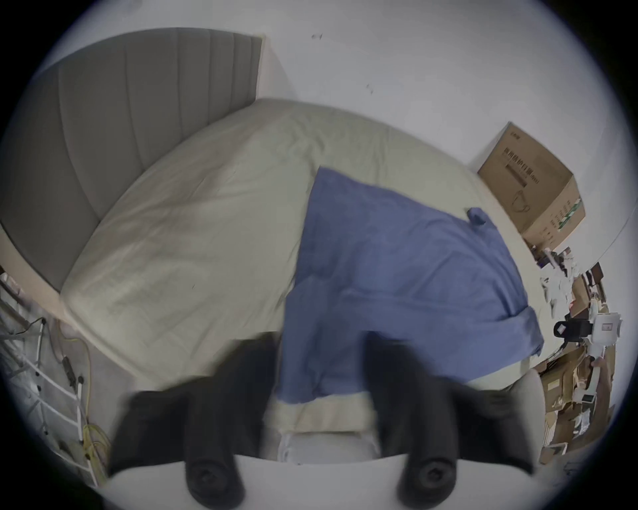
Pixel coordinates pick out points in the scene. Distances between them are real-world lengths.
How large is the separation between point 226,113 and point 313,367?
2.725ft

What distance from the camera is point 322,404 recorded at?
15.5cm

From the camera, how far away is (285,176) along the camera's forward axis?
343 millimetres

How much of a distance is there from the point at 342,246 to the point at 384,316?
114 millimetres

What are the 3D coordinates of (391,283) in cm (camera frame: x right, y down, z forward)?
(10.4, 4.0, 25.7)

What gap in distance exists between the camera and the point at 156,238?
210 mm

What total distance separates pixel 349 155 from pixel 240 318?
18.05 inches

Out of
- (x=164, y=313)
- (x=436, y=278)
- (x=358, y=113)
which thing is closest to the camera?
(x=164, y=313)

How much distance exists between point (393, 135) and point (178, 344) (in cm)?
100.6

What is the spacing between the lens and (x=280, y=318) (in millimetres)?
196

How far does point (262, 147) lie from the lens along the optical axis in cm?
39.6

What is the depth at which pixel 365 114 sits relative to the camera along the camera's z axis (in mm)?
830

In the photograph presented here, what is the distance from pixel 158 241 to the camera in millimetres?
208

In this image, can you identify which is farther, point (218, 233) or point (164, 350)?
point (218, 233)

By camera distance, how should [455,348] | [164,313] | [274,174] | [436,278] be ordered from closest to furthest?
[164,313], [455,348], [436,278], [274,174]

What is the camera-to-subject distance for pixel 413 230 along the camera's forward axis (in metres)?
0.332

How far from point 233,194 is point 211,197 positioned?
3.9 centimetres

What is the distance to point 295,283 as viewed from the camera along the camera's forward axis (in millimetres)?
225

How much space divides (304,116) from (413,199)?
1.762 ft

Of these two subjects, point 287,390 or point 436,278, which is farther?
point 436,278

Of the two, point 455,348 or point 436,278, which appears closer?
point 455,348

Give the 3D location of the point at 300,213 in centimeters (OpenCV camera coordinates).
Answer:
(-3.0, -6.7, 29.2)

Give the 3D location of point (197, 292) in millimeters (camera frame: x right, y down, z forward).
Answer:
(-142, 43, 188)
